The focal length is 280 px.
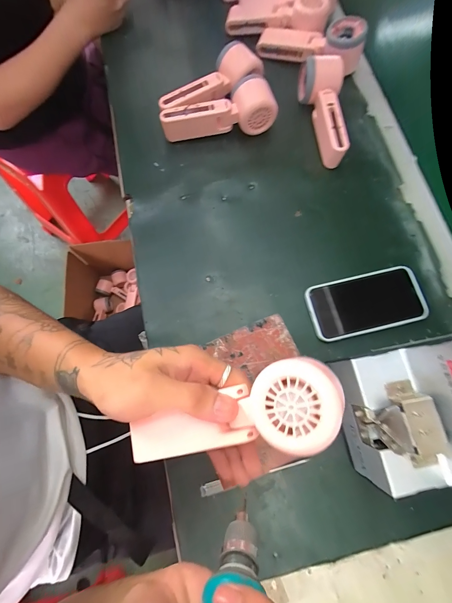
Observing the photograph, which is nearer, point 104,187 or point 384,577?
point 384,577

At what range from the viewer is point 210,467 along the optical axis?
321 mm

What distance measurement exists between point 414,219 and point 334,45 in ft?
0.991

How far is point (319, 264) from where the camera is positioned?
0.386 meters

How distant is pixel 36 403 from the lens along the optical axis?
14.06 inches

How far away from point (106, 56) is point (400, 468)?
71.7cm

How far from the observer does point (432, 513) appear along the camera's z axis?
31.2cm

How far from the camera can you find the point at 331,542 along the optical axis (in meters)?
0.303

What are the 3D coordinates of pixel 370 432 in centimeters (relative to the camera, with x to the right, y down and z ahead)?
(14.0, 12.7, 26.9)

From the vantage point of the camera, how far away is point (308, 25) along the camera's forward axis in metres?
0.465

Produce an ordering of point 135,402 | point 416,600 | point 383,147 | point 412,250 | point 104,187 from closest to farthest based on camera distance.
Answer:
point 135,402 → point 416,600 → point 412,250 → point 383,147 → point 104,187

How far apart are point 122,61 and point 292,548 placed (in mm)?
742

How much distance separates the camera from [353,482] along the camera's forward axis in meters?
0.320

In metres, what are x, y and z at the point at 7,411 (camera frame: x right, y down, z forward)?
(-0.245, 0.123, 0.312)

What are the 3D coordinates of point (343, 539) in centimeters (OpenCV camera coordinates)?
(12.8, 25.9, 30.4)

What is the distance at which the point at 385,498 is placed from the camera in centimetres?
31.4

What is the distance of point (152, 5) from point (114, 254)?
648 mm

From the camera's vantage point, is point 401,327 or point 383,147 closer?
point 401,327

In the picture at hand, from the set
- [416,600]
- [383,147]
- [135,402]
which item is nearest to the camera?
[135,402]

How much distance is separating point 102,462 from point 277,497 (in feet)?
0.834

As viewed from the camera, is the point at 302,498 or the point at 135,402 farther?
the point at 302,498

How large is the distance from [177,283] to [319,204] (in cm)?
24.0

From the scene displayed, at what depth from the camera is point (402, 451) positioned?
243 mm
